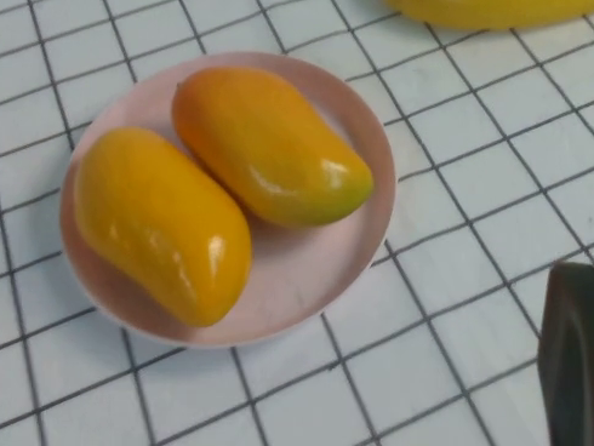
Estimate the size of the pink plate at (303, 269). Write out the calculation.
Physical span: about 18.1 cm
Endpoints: (74, 269), (382, 127)
Span in the image = sqrt((382 - 74)^2 + (269 - 127)^2) = 339 px
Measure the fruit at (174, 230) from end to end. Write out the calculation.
Physical span: about 10.4 cm
Endpoints: (83, 156), (243, 286)
Span in the image = sqrt((243 - 83)^2 + (286 - 156)^2) = 206 px
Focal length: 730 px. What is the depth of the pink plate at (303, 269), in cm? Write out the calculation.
Depth = focal length * physical span / span in the image = 730 * 18.1 / 339 = 39.0 cm
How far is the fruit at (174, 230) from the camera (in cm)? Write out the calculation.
Depth = focal length * physical span / span in the image = 730 * 10.4 / 206 = 36.9 cm
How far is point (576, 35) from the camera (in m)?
0.460
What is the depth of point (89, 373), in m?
0.361
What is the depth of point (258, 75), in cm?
38.6
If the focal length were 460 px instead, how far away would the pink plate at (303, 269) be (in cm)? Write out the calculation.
Depth = focal length * physical span / span in the image = 460 * 18.1 / 339 = 24.6 cm
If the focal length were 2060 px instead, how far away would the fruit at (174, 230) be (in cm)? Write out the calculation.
Depth = focal length * physical span / span in the image = 2060 * 10.4 / 206 = 104.0 cm
